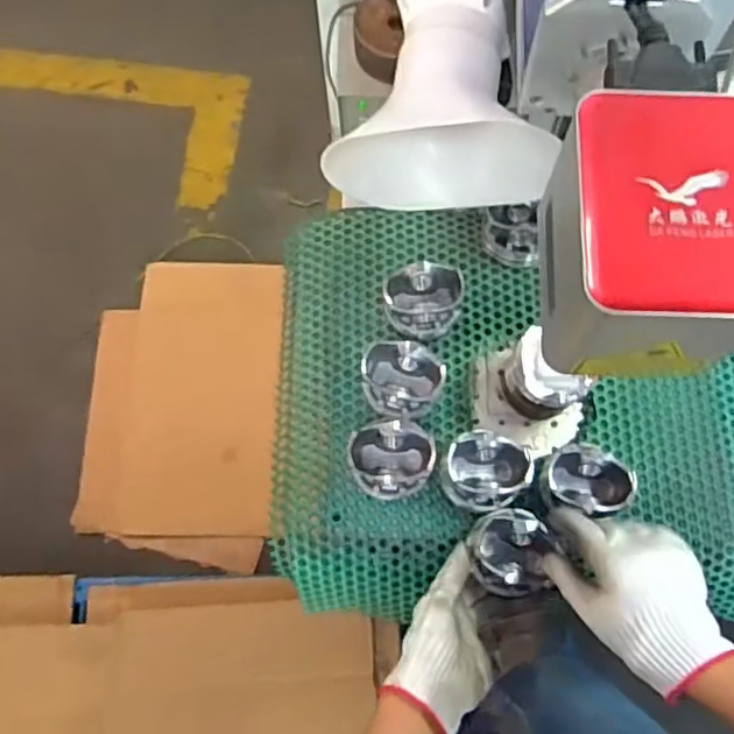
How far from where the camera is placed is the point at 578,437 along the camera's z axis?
0.681 metres

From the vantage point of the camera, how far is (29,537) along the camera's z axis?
1.550 meters

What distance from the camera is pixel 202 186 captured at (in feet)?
5.434

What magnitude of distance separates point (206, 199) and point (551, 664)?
123.5 cm

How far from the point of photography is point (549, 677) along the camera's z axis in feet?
2.828

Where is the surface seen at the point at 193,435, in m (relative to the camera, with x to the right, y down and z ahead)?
(-0.341, 0.137, 1.440)

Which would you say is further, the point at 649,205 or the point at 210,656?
the point at 210,656

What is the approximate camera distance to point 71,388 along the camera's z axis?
1.609m

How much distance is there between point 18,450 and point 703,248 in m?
1.574

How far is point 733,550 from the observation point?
25.46 inches

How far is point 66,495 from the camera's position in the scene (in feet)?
5.166

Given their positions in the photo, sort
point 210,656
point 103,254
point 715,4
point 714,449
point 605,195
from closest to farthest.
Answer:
1. point 605,195
2. point 715,4
3. point 714,449
4. point 210,656
5. point 103,254

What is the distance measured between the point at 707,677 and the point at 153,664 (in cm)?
94.7

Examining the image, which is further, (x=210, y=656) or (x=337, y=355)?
(x=210, y=656)

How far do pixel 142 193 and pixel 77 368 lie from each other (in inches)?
28.68

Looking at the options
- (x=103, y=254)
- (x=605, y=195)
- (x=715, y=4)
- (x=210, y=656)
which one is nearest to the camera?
(x=605, y=195)

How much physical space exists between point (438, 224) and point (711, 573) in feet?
1.424

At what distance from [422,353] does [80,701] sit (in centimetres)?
90.1

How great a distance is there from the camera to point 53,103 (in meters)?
2.008

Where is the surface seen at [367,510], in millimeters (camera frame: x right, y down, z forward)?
(2, 133, 658)

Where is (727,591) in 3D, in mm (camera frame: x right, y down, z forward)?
(340, 211, 653)

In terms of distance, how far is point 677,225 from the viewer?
33.2 cm
